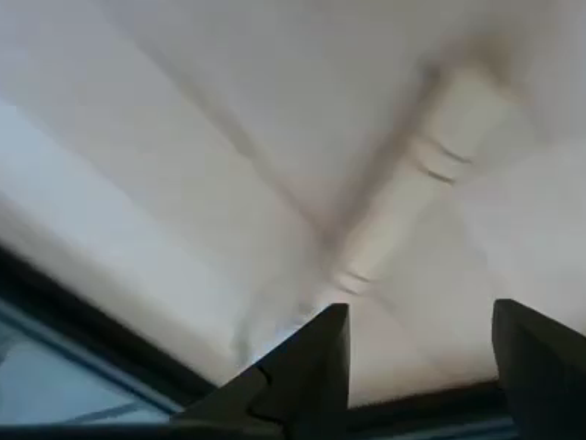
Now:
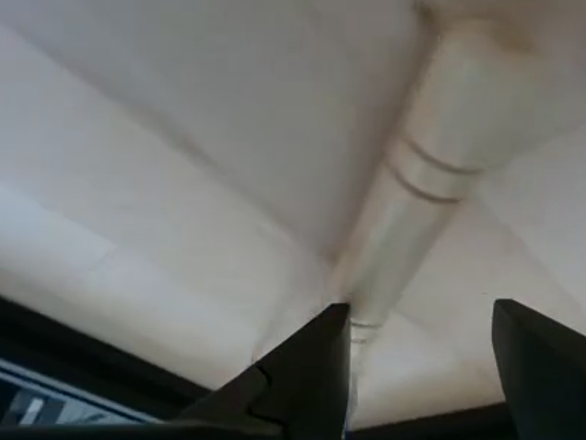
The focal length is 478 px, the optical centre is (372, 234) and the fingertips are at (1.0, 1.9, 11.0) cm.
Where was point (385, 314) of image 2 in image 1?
[364, 296]
